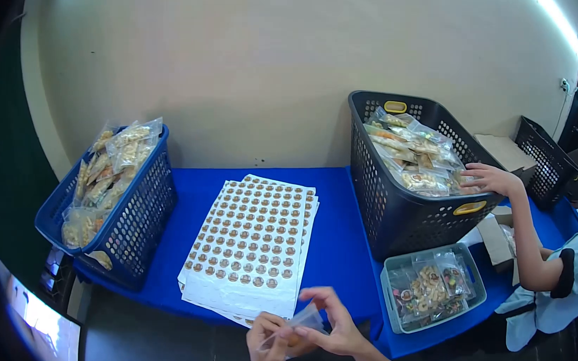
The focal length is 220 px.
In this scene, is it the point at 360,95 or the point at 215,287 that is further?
the point at 360,95

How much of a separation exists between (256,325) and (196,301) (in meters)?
0.401

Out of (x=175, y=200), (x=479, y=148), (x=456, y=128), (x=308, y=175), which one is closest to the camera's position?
(x=479, y=148)

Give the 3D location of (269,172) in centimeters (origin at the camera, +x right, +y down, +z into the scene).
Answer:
(-8.8, -3.7, 94.9)

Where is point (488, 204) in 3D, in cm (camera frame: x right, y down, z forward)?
(46.9, 7.1, 34.7)

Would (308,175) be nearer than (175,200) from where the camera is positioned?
No

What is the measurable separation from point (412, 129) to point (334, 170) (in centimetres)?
39.7

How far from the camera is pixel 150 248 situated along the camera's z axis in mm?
573

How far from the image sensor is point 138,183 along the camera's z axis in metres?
0.490

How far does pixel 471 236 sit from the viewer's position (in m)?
0.582

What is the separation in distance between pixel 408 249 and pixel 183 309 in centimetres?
66.5

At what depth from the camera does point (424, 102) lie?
69.7cm

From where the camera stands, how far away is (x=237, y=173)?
3.095ft

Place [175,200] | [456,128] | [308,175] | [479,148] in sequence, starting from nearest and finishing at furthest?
[479,148] → [456,128] → [175,200] → [308,175]

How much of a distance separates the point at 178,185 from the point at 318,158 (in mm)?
629

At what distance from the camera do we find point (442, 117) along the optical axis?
66.4 centimetres

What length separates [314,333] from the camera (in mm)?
218

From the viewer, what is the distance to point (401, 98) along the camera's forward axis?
712mm

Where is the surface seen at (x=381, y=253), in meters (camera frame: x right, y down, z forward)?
(0.254, 0.210, 0.543)

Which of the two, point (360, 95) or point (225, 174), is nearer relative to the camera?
point (360, 95)

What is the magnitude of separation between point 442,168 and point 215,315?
0.781 m

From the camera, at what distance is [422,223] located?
1.288 ft

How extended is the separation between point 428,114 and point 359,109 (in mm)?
301
